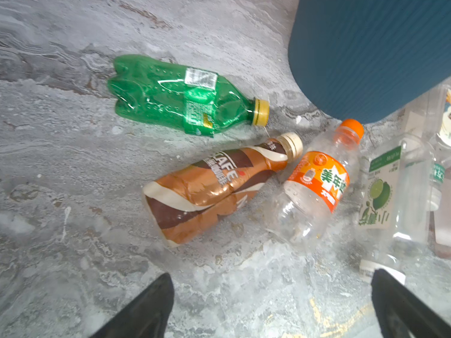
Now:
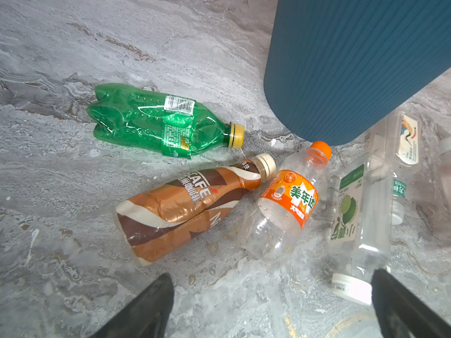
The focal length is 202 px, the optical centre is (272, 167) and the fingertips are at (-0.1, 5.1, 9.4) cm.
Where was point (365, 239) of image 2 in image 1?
[400, 227]
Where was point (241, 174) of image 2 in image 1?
[268, 155]
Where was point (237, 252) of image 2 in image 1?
[263, 234]
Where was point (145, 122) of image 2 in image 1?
[166, 98]
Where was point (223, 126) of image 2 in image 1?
[247, 101]
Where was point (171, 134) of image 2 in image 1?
[194, 111]
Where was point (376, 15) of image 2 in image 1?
out of view
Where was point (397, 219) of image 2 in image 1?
[433, 206]
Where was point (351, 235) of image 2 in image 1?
[384, 222]
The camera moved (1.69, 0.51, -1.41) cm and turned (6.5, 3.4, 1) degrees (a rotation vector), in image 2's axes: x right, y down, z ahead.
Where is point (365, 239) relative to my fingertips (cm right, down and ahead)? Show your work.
In image 1: (400, 227)
Lens distortion: small
Corrected for the turn = (400, 227) rotated by (-6.5, -3.4, -1) degrees = (390, 248)
Disparity in x = 390 - 365 = 25 px
Pixels from centre = 390 - 272 = 118 px
Depth = (focal length * move right - pixels from centre * move ahead) / disparity = (202 * 1.69 - 118 * (-1.41)) / 25 = (341.38 - (-166.38)) / 25 = 507.76 / 25 = 20.3 cm
Right of the camera: about 9.3 cm
Down from the camera: about 6.7 cm
From the fingertips = (right, down, depth) - fingertips = (9.3, 6.7, 20.3) - (-0.1, 5.1, 9.4) = (9.4, 1.6, 10.9) cm
If I closed now, would that point be between the fingertips? no
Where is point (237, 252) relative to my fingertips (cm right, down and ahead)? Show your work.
In image 1: (263, 234)
Lens distortion: small, but non-square pixels can throw off triangulation
Depth: about 22.9 cm
Right of the camera: about -3.9 cm
Down from the camera: about 9.0 cm
From the fingertips = (right, down, depth) - fingertips = (-3.9, 9.0, 22.9) - (-0.1, 5.1, 9.4) = (-3.8, 3.9, 13.5) cm
If I closed now, would that point be between the fingertips? no
